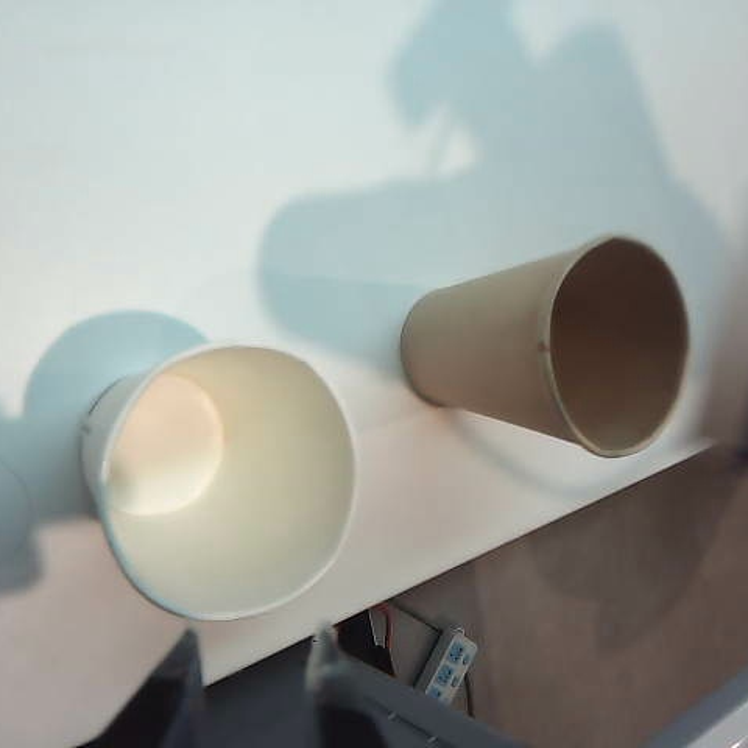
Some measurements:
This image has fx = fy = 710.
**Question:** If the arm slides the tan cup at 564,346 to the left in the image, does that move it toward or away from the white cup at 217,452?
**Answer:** toward

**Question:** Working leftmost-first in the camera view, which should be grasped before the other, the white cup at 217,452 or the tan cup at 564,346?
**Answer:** the white cup

